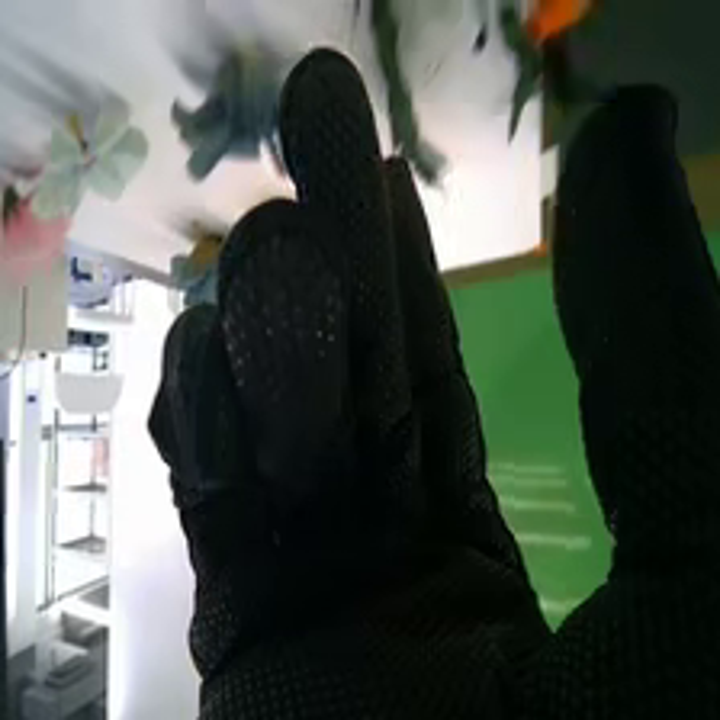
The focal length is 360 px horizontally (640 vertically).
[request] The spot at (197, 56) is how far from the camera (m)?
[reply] 0.127 m
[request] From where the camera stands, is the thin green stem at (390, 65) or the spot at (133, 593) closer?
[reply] the thin green stem at (390, 65)
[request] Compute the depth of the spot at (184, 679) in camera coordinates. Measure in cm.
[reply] 276.2 cm
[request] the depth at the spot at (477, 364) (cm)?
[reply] 119.1 cm
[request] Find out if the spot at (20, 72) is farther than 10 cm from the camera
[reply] yes
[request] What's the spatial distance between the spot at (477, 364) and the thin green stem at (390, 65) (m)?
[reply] 1.125 m
